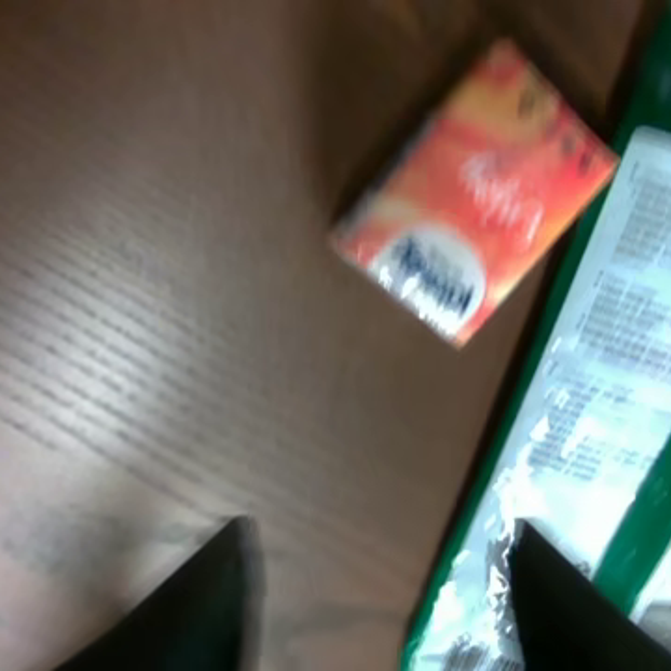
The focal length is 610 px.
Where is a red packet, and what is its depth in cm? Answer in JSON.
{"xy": [506, 168], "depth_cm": 17.8}
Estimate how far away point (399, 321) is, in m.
0.22
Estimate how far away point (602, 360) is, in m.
0.20
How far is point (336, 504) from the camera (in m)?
0.23
